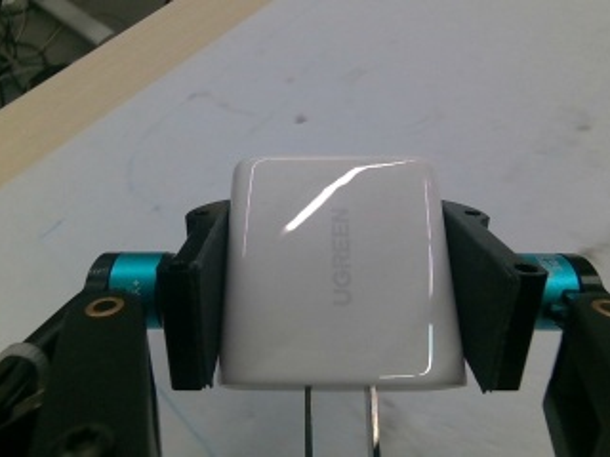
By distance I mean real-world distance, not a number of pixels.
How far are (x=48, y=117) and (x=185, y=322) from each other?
0.851 ft

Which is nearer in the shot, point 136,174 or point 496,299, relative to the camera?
point 496,299

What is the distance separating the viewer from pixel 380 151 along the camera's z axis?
230mm

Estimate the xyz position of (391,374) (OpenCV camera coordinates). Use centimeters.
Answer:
(1.8, 3.0, 8.4)

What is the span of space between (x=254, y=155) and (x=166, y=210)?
0.057 meters

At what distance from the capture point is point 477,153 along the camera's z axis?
0.225 metres

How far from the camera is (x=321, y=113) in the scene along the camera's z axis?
9.72 inches

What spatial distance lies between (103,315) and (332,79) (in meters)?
0.227

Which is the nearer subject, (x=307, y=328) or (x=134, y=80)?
(x=307, y=328)

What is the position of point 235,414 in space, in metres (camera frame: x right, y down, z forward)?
(-0.029, 0.076, 0.169)

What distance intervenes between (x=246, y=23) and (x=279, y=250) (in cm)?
25.5

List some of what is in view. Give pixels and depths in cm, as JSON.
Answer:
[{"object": "white UGREEN wall charger", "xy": [334, 277], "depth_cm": 9.0}]

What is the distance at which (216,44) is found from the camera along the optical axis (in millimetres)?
286

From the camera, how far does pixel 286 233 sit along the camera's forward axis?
0.309 ft

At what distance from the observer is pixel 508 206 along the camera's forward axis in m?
0.208

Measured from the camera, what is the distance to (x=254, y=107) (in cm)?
25.3

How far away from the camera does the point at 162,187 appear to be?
229 millimetres

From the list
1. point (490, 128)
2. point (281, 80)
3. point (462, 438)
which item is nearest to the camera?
point (462, 438)
